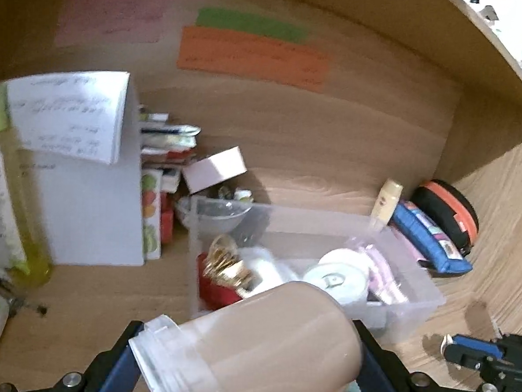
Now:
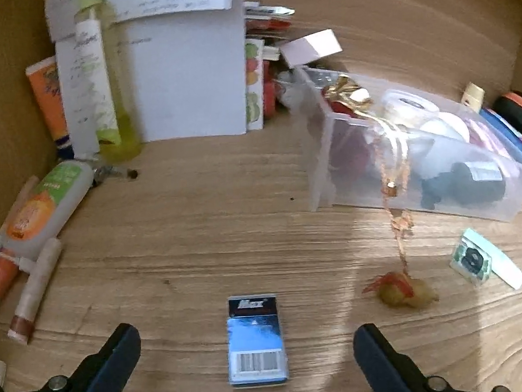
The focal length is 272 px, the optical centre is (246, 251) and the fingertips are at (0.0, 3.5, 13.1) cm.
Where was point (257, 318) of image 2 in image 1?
out of view
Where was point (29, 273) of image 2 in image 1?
out of view
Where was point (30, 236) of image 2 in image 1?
out of view
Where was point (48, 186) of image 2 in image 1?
out of view
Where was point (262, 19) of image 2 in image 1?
[159, 153]
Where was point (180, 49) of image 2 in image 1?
[80, 182]
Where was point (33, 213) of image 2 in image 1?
out of view
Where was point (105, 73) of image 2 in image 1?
[11, 209]
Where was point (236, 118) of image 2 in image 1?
[134, 250]
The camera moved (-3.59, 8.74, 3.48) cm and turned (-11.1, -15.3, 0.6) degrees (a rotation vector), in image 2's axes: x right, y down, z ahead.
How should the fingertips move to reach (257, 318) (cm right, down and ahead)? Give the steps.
Same point in image 1: out of view, so can't triangulate
Depth ≈ 13.4 cm
Right of the camera = (x - centre x) * depth / focal length = (257 - 246) * 13.4 / 272 = 0.5 cm
Down from the camera = (y - centre y) * depth / focal length = (318 - 251) * 13.4 / 272 = 3.3 cm
From the fingertips = (right, down, depth) - fingertips = (0.5, 3.3, 13.4) - (0.0, 3.5, 13.1) = (0.5, -0.2, 0.3) cm
Between the fingers? yes
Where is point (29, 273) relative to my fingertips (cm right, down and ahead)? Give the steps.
Same point in image 1: out of view, so can't triangulate
Depth ≈ 15.5 cm
Right of the camera ≈ -16.3 cm
Down from the camera ≈ 1.7 cm
From the fingertips = (right, down, depth) - fingertips = (-16.3, 1.7, 15.5) - (0.0, 3.5, 13.1) = (-16.3, -1.8, 2.4) cm
Between the fingers? no
